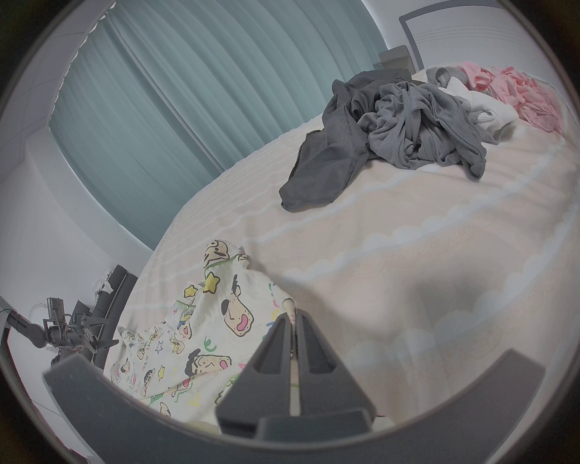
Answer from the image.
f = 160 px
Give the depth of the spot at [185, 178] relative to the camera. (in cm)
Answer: 122.9 cm.
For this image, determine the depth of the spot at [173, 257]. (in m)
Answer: 0.403 m.
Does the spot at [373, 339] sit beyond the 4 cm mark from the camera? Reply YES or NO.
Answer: YES.
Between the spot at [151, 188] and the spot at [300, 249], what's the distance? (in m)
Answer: 1.825 m.
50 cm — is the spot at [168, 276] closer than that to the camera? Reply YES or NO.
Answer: YES.
